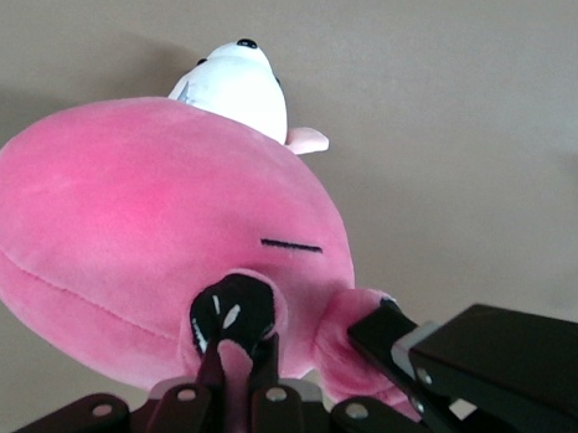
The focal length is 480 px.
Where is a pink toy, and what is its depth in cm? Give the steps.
Position in the image: (118, 207)
Edges: (129, 383), (301, 161)
Apparent size = √((301 − 129)² + (383 − 161)²) = 281 px
True size ≈ 12.1 cm
Distance = focal length × true size / apparent size = 480 × 12.1 / 281 = 20.7 cm
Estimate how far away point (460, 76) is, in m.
0.586
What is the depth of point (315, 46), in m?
0.523
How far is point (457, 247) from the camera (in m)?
0.657
